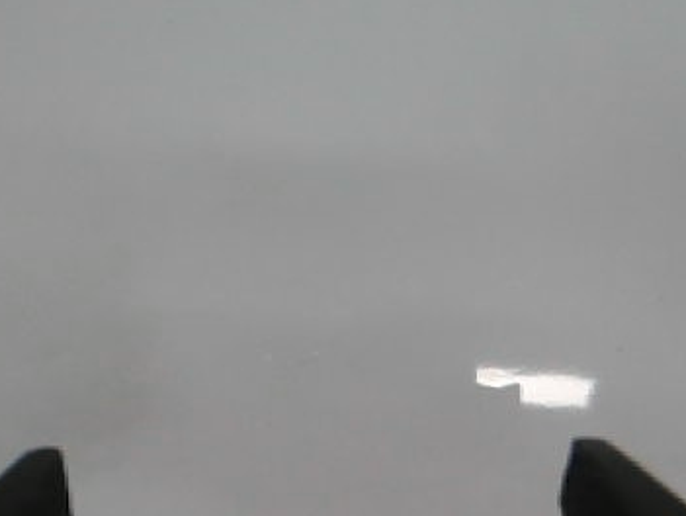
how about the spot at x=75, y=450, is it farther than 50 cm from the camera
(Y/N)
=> N
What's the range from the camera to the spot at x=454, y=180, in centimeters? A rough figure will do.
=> 29 cm
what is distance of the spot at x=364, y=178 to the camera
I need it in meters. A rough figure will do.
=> 0.29 m
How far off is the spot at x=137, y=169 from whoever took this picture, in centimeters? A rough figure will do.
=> 29 cm
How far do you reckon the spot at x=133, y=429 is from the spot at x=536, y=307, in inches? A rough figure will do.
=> 5 in
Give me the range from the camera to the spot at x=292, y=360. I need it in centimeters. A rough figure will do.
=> 29 cm
